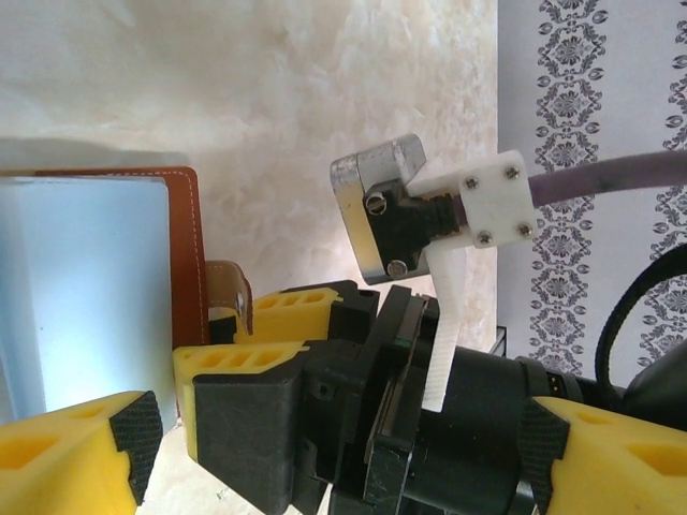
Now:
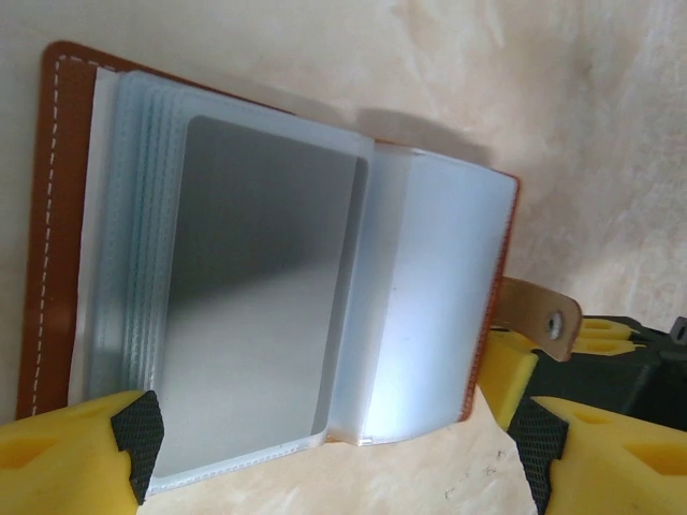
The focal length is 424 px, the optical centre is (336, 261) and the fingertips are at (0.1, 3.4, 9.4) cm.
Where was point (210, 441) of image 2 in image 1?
out of view
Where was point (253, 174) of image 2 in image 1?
out of view
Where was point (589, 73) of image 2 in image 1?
[286, 40]
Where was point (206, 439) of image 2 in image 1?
out of view
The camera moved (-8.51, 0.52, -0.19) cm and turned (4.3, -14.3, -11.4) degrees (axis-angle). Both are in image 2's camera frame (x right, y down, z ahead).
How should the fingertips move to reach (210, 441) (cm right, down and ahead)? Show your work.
Match in image 1: out of view, so can't triangulate
Depth by eye ≈ 10.8 cm
Right of the camera = (x - centre x) × depth / focal length = (210 - 336) × 10.8 / 424 = -3.2 cm
Down from the camera = (y - centre y) × depth / focal length = (441 - 261) × 10.8 / 424 = 4.6 cm
Offset = (right, down, depth) - fingertips = (-3.2, 4.6, 10.8) - (0.1, 3.4, 9.4) = (-3.3, 1.2, 1.4) cm
Between the fingers? maybe
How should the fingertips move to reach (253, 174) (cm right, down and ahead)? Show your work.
Match in image 1: out of view, so can't triangulate
Depth by eye ≈ 10.0 cm
Right of the camera = (x - centre x) × depth / focal length = (253 - 336) × 10.0 / 424 = -2.0 cm
Down from the camera = (y - centre y) × depth / focal length = (174 - 261) × 10.0 / 424 = -2.1 cm
Offset = (right, down, depth) - fingertips = (-2.0, -2.1, 10.0) - (0.1, 3.4, 9.4) = (-2.1, -5.5, 0.6) cm
Between the fingers? no
